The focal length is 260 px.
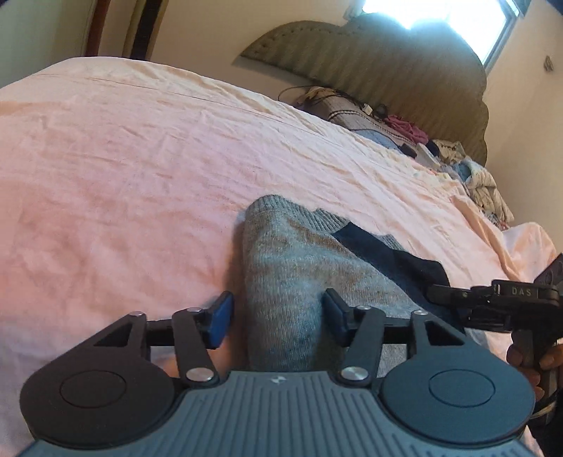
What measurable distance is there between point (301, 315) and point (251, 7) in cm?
124.6

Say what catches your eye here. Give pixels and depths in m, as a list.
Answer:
- padded headboard [369, 70]: 1.110 m
- pink bed sheet [123, 176]: 0.185 m

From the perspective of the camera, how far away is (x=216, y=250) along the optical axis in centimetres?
18.1

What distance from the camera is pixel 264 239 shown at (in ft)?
0.566

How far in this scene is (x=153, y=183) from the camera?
0.642 feet

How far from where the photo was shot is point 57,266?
113 millimetres

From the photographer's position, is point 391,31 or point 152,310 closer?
point 152,310

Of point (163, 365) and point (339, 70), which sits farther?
point (339, 70)

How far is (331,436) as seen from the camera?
1.50 inches

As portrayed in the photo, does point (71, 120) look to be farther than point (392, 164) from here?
No

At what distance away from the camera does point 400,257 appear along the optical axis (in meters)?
0.235

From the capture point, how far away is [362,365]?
0.063 metres

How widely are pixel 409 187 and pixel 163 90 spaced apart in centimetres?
47.5

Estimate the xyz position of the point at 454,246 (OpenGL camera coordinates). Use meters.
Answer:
(0.301, -0.023, -0.377)

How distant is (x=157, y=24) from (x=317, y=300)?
1104 mm

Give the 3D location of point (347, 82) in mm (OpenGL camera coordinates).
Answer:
(356, 772, -1151)

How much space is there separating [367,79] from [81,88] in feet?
4.297

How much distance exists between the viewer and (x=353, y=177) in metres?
0.376
